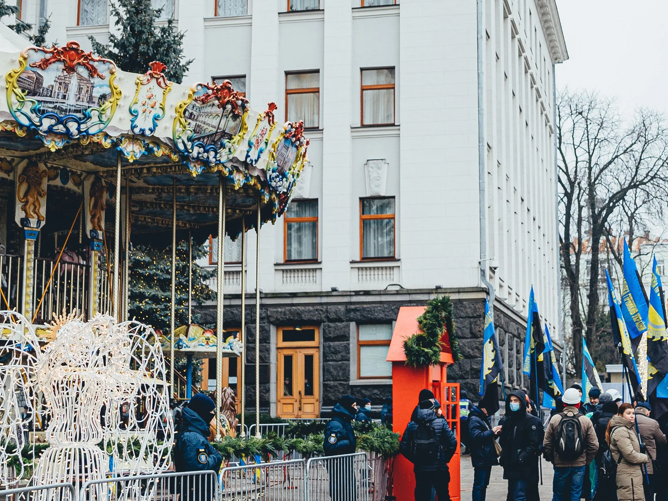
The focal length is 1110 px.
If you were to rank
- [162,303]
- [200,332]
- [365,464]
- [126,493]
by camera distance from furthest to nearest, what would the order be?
[162,303]
[200,332]
[365,464]
[126,493]

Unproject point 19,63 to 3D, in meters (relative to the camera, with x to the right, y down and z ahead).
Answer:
(-3.97, -2.41, 14.88)

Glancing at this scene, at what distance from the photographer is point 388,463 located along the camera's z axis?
1785 centimetres

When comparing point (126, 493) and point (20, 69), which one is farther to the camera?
point (20, 69)

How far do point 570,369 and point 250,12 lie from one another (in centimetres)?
3368

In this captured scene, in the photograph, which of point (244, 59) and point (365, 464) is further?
point (244, 59)

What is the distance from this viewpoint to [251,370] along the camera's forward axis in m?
31.4

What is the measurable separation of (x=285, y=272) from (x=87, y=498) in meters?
22.3

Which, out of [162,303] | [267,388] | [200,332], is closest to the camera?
[200,332]

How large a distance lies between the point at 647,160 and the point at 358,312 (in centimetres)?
2266

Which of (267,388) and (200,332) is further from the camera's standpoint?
(267,388)

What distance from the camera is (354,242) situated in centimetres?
3084

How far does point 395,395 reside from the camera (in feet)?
67.2

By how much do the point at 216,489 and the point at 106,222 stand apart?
10.9 m

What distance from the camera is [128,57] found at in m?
27.5

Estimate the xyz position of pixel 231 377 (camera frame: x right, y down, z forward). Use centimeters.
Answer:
(-267, 341, 3055)

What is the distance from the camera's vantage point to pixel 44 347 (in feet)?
39.5

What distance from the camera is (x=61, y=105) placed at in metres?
15.0

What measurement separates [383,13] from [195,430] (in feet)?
74.0

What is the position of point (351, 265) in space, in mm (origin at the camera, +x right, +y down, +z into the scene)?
(534, 408, 30723)

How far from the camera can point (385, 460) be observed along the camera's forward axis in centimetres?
1776

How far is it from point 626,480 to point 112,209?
1085 cm

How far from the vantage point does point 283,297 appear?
102ft
